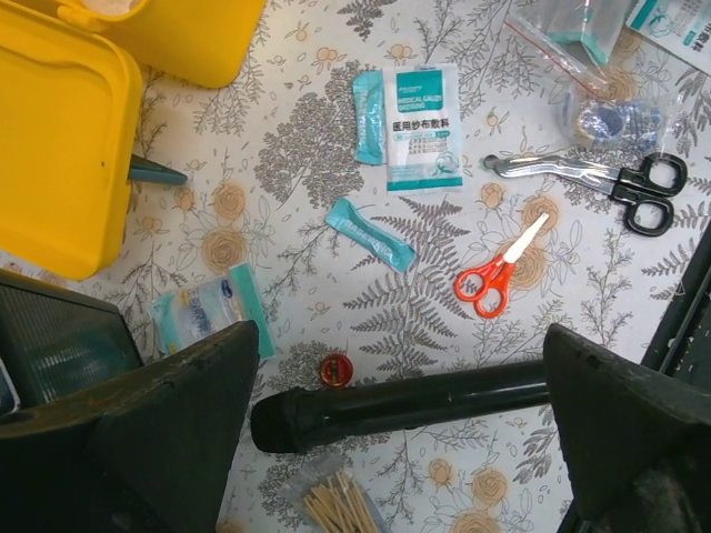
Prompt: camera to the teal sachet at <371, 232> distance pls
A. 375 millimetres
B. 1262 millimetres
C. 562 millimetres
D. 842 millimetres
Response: A

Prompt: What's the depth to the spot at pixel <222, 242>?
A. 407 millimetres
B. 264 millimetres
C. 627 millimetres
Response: A

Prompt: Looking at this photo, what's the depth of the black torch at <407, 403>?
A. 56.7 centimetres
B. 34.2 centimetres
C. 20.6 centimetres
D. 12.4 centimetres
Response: B

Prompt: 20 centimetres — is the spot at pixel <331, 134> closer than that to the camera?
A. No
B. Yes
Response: A

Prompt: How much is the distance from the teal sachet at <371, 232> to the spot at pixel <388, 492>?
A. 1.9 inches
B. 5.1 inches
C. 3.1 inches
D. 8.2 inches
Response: D

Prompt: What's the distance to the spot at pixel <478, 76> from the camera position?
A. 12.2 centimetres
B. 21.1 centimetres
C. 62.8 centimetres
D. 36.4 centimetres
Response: D

